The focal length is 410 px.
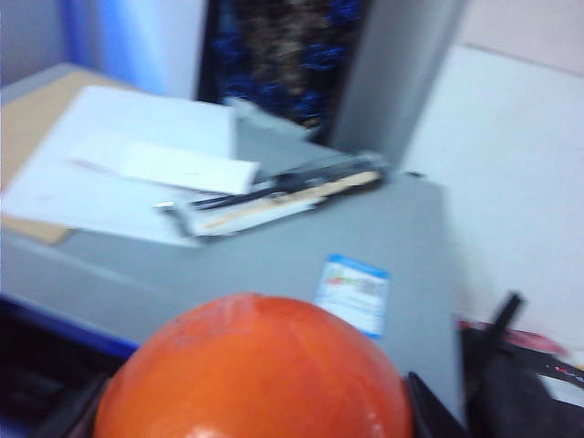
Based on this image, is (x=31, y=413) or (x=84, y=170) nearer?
(x=84, y=170)

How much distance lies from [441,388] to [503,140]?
1.206ft

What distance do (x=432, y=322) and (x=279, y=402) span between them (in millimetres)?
237

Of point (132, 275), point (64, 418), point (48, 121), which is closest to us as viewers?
point (64, 418)

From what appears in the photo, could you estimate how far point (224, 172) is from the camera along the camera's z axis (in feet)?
1.15

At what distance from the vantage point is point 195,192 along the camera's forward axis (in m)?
0.33

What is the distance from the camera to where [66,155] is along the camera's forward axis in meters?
0.33

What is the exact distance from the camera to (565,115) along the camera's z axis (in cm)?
47.6

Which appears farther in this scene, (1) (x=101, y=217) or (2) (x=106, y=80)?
(2) (x=106, y=80)

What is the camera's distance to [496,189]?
0.55 meters

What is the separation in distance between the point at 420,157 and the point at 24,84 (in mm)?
456

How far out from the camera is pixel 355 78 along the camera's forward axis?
706mm

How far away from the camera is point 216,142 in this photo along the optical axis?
15.61 inches

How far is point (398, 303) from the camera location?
0.29 metres

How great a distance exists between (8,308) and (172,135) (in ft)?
0.67

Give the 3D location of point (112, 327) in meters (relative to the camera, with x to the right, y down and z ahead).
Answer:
(-0.103, 0.061, 0.232)

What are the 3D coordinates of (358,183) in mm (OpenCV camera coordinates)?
(57, -31, 385)

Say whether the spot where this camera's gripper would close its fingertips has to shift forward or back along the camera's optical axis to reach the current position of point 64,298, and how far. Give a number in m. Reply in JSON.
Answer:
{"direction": "forward", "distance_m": 0.143}

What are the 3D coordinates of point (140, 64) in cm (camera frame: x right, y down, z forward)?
(-30.1, -29.4, 80.0)

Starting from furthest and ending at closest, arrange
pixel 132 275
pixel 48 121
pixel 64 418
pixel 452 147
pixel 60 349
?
pixel 452 147, pixel 60 349, pixel 48 121, pixel 132 275, pixel 64 418

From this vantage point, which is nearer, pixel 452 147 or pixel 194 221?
pixel 194 221

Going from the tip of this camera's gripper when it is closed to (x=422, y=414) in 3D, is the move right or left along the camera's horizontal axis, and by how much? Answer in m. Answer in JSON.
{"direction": "right", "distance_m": 0.034}

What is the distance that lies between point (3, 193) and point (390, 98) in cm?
58.2

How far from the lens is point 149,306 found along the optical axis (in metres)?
0.25

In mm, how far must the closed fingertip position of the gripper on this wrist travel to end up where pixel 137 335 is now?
160

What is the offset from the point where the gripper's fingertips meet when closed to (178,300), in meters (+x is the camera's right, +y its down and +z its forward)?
(-0.064, 0.014, 0.158)

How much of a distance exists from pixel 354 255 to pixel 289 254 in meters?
0.05
